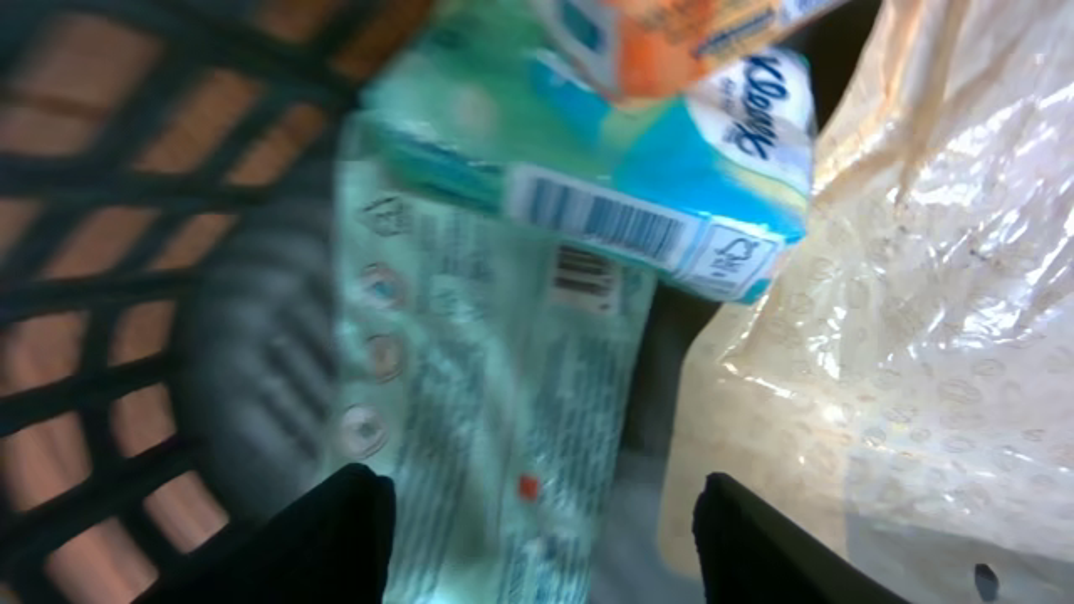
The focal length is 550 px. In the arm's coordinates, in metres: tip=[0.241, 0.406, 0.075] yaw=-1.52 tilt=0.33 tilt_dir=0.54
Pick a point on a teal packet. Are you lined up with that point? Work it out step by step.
Teal packet: pixel (490, 324)
Going straight down, the gripper lands at: (555, 429)
Gap right in the image ≈ -0.016 m
Gap up in the image ≈ 0.023 m
Image right, in the arm's axes = (cos(yaw), sin(yaw)) = (cos(-1.52), sin(-1.52)) = (0.051, -0.999)
Image up, in the arm's axes = (-sin(yaw), cos(yaw)) = (0.999, 0.051)
Move = gap right · image right + gap up · image up = -0.016 · (0.051, -0.999) + 0.023 · (0.999, 0.051) = (0.022, 0.017) m
New position = tip + move = (0.241, 0.406) + (0.022, 0.017) = (0.263, 0.423) m
Distance to move = √(0.022² + 0.017²) = 0.028 m
Lined up (within 0.02 m)? 0.028 ≥ 0.02, so no
